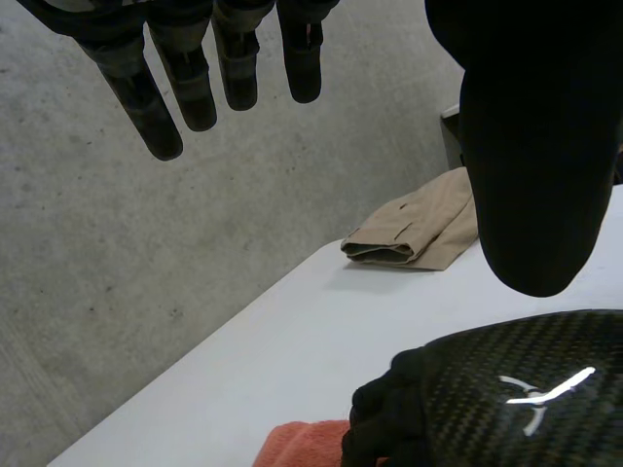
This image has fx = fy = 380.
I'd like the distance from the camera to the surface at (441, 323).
43.4 centimeters.
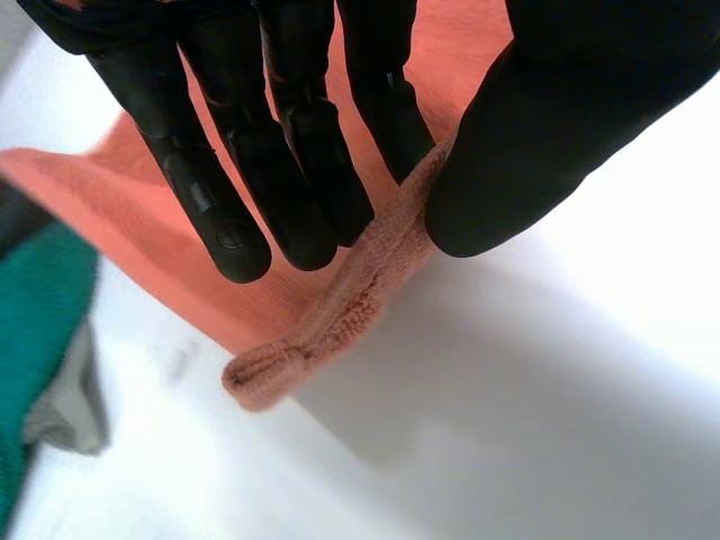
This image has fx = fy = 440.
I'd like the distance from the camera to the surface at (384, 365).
20.2 centimeters.
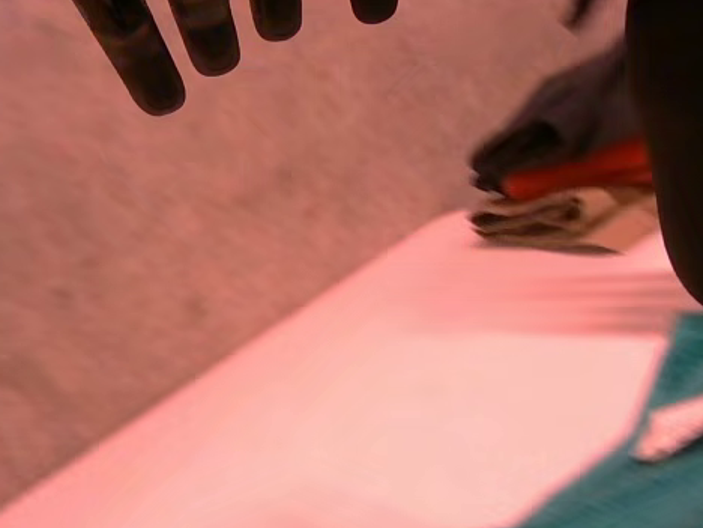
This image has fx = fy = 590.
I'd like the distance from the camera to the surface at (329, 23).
83.2 centimeters.
